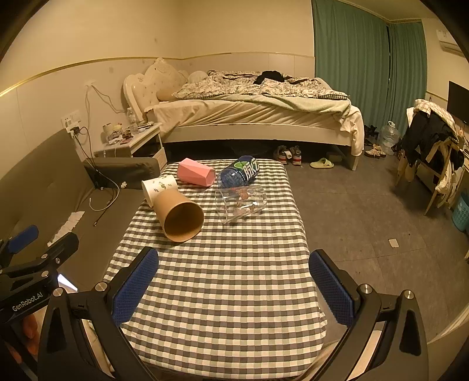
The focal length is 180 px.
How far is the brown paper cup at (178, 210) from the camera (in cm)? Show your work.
Physical size ≈ 11.3 cm
Opposite edges: (169, 189), (190, 238)
Size in pixels = √((190 - 169)² + (238 - 189)²) = 53 px
Depth = focal length · physical size / size in pixels = 180 · 11.3 / 53 = 38.4 cm
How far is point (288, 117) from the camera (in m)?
1.32
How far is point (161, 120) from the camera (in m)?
1.43
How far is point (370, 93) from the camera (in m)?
2.14
